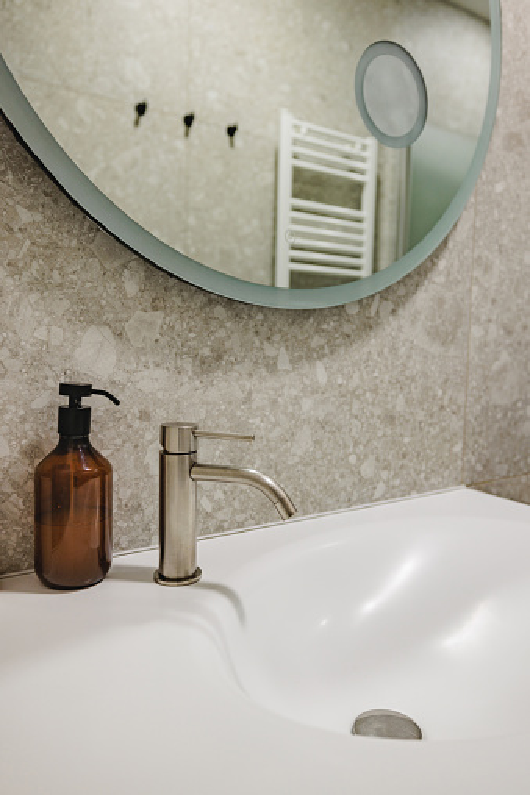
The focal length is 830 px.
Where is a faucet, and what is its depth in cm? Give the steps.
Location: (186, 497)
Endpoints: (168, 584), (216, 433)
Size in the image = √((216 − 168)² + (584 − 433)²) = 158 px
True size ≈ 15.7 cm
Depth = focal length × true size ÷ size in the image = 830 × 15.7 ÷ 158 = 82.5 cm
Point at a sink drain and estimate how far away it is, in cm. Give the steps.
Location: (386, 725)
Endpoints: (355, 720), (421, 730)
Size in the image = √((421 − 355)² + (730 − 720)²) = 67 px
True size ≈ 6.4 cm
Depth = focal length × true size ÷ size in the image = 830 × 6.4 ÷ 67 = 79.3 cm
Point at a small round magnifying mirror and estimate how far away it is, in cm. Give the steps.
Location: (391, 94)
Endpoints: (380, 41), (402, 146)
Size in the image = √((402 − 380)² + (146 − 41)²) = 107 px
True size ≈ 13.7 cm
Depth = focal length × true size ÷ size in the image = 830 × 13.7 ÷ 107 = 106.3 cm
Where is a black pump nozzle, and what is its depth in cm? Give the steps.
Location: (77, 409)
Endpoints: (64, 434), (91, 385)
Size in the image = √((91 − 64)² + (434 − 385)²) = 56 px
True size ≈ 5.3 cm
Depth = focal length × true size ÷ size in the image = 830 × 5.3 ÷ 56 = 78.6 cm
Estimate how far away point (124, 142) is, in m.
0.836
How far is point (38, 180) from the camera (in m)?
0.808
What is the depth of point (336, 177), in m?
1.007
